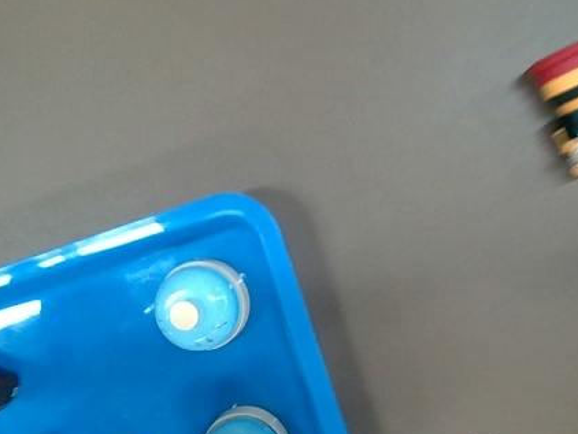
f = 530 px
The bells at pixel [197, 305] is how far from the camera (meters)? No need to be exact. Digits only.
0.35
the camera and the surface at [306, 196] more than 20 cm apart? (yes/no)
Yes.
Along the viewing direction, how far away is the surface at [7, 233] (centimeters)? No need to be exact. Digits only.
42
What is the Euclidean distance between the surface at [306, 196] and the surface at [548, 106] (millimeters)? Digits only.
172
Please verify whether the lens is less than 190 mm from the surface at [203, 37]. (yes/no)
No.
